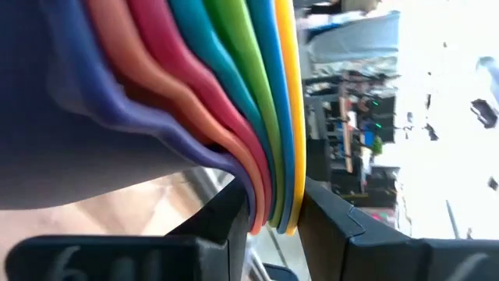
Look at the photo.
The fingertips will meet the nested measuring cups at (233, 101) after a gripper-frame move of 1.5 cm to the left, 4.3 cm up and 2.9 cm back.
